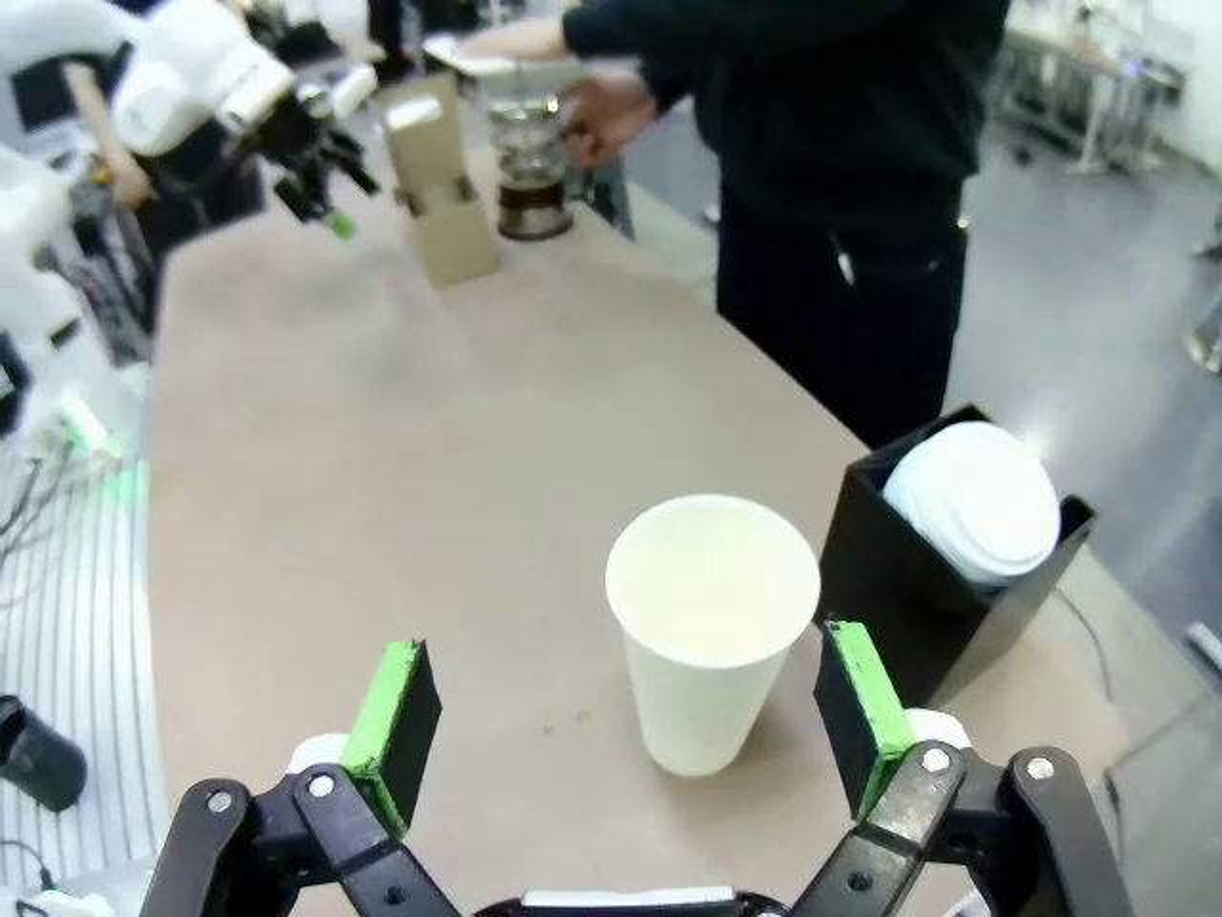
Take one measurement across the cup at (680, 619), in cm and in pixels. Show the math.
True size ≈ 8.2 cm
Edges: (605, 579), (778, 672)
Size in the image = √((778 − 605)² + (672 − 579)²) = 196 px
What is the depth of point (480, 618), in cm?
46.4
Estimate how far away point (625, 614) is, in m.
0.28
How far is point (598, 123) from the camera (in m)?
0.79
